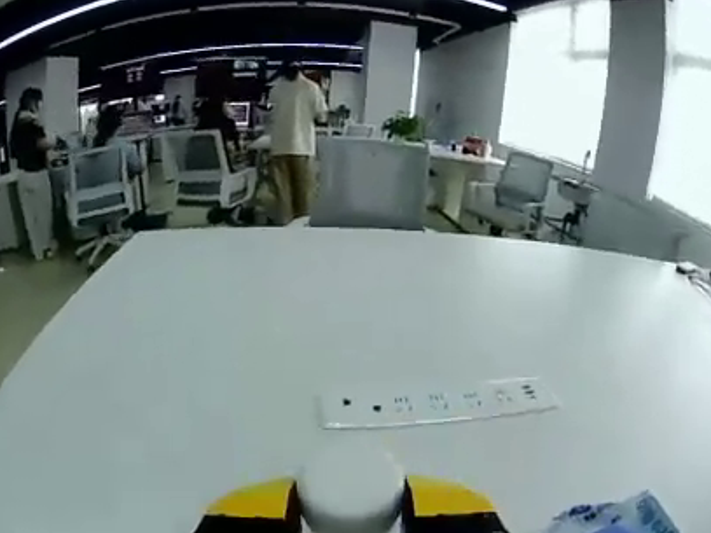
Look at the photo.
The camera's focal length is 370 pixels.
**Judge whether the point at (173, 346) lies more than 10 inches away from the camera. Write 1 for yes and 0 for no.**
1

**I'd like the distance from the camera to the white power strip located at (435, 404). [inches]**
Estimated at 15.0 inches.

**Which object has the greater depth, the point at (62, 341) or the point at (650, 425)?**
The point at (62, 341) sits farther back.

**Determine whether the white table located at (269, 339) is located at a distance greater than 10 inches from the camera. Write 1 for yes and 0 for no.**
1

